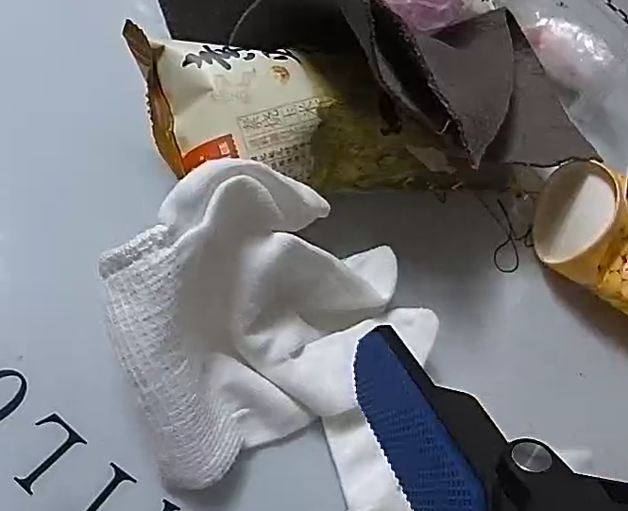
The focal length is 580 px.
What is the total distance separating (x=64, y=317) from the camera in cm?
17.7

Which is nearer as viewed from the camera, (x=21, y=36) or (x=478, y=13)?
(x=21, y=36)

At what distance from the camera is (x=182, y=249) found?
149 mm

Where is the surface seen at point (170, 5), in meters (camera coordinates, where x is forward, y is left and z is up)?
(0.214, 0.054, 0.101)

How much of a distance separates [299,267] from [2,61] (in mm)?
168

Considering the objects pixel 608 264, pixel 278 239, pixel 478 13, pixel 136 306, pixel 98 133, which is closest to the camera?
pixel 136 306

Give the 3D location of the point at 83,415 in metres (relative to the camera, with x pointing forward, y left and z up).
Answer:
(0.163, 0.067, -0.050)

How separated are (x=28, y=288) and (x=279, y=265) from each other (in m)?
0.084

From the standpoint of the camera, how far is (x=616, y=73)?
1.078ft

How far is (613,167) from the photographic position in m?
0.351

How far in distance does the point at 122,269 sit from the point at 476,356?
0.148 meters

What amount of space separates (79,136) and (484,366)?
0.189 metres

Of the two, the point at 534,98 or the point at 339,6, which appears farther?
the point at 534,98

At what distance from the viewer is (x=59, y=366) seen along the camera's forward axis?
6.62 inches

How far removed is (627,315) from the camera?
0.254 m

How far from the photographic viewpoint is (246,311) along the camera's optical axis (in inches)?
6.75

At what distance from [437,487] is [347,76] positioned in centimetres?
14.7

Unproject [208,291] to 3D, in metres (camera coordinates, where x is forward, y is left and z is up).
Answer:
(0.160, 0.029, -0.010)

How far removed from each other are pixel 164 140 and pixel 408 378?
12.3 centimetres

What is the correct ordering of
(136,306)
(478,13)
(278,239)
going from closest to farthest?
(136,306) < (278,239) < (478,13)

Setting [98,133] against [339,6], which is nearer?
[339,6]

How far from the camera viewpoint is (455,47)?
0.266 meters

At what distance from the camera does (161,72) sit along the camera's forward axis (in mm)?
187
